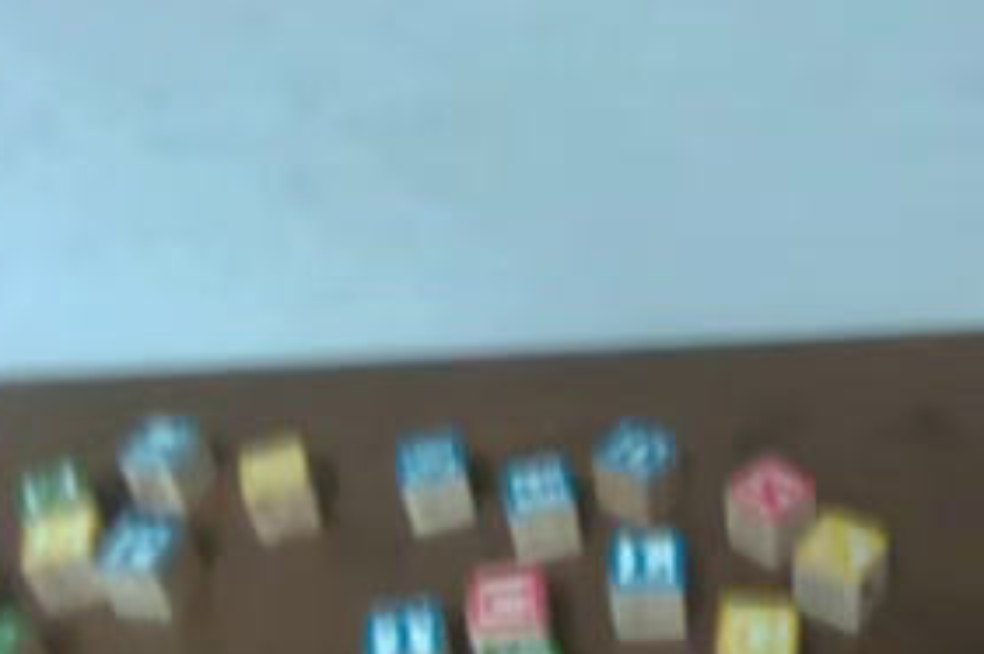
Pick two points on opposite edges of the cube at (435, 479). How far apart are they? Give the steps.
Actual size ~ 4.7 cm
Edges: (425, 436), (449, 531)
Size in the image = sqrt((449 - 425)**2 + (531 - 436)**2) = 98 px
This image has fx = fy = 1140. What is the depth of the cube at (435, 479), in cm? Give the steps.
Depth = focal length * actual size / size in the image = 1140 * 4.7 / 98 = 54.7 cm
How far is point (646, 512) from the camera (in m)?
0.527
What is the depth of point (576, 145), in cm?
57.9
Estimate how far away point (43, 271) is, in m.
0.631
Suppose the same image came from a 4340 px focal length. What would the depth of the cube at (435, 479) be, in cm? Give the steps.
Depth = focal length * actual size / size in the image = 4340 * 4.7 / 98 = 208.1 cm
